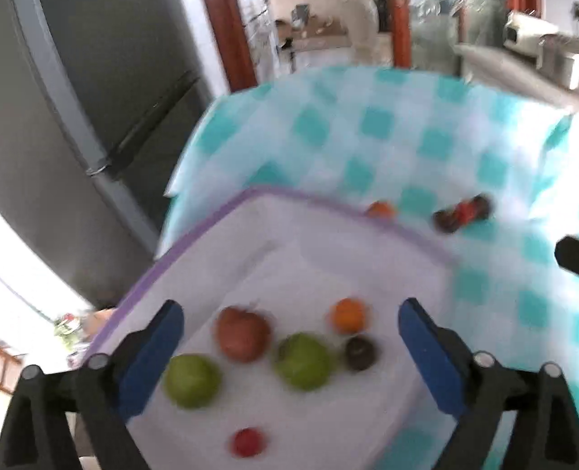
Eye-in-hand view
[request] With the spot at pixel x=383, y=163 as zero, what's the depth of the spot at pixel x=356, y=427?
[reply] Depth difference is -222mm.
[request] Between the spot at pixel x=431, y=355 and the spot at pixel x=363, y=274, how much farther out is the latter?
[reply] The spot at pixel x=363, y=274 sits 253mm further back.
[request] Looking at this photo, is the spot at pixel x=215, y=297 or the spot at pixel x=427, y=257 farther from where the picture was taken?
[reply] My answer is the spot at pixel x=215, y=297.
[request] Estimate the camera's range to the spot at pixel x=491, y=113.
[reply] Maybe 364mm.
